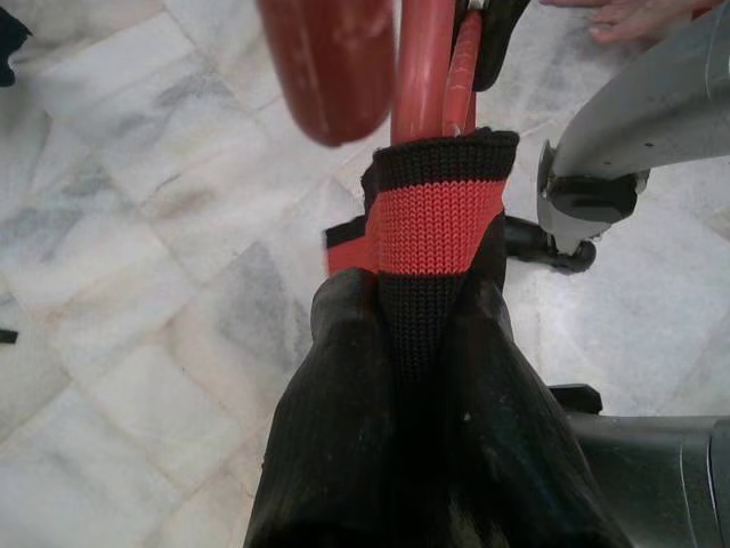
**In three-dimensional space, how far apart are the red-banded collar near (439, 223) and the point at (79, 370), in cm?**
89.9 centimetres

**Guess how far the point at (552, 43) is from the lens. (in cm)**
83.7 centimetres

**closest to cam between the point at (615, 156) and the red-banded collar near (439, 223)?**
the red-banded collar near (439, 223)

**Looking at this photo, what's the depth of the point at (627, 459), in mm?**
266 millimetres

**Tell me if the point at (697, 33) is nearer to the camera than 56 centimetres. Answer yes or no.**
yes

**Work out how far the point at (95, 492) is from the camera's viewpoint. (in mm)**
752 millimetres

